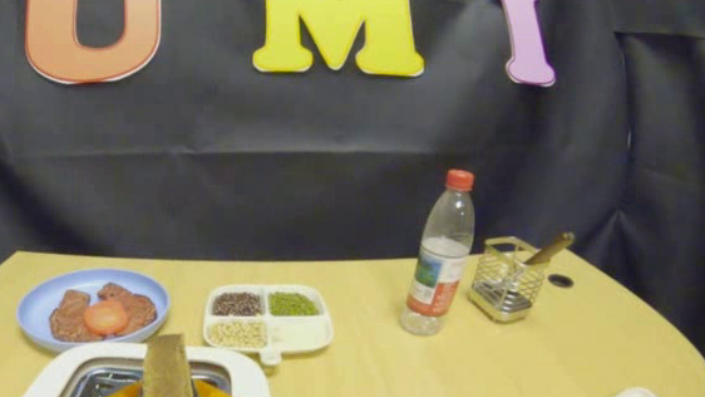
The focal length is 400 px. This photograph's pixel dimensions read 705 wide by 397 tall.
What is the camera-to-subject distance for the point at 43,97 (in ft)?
1.901

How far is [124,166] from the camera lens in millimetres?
671

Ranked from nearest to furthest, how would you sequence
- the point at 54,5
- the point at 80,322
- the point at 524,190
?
the point at 80,322
the point at 54,5
the point at 524,190

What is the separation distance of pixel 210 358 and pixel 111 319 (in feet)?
1.022

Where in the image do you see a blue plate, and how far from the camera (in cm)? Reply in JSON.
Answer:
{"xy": [37, 308], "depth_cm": 39.5}

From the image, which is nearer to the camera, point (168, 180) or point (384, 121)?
point (168, 180)

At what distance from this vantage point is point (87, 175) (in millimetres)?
646

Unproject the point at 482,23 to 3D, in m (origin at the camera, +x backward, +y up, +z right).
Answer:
(-0.855, 0.457, 0.362)

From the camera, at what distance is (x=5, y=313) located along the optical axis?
37.2cm

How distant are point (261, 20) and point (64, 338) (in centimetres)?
70.8

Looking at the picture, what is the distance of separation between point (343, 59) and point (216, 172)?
0.366 metres

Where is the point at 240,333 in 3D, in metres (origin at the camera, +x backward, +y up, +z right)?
(-0.450, -0.187, -0.125)

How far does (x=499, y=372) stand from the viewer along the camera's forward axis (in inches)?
17.09

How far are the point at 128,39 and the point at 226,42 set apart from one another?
189 millimetres

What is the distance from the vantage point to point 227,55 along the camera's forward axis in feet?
2.293

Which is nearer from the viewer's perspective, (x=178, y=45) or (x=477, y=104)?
(x=178, y=45)

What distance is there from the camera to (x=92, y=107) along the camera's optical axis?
62.3cm

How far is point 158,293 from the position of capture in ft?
1.628

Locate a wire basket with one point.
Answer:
[507, 280]

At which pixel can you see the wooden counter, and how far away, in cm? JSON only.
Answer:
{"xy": [350, 383], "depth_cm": 40.3}

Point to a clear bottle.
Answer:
(440, 251)
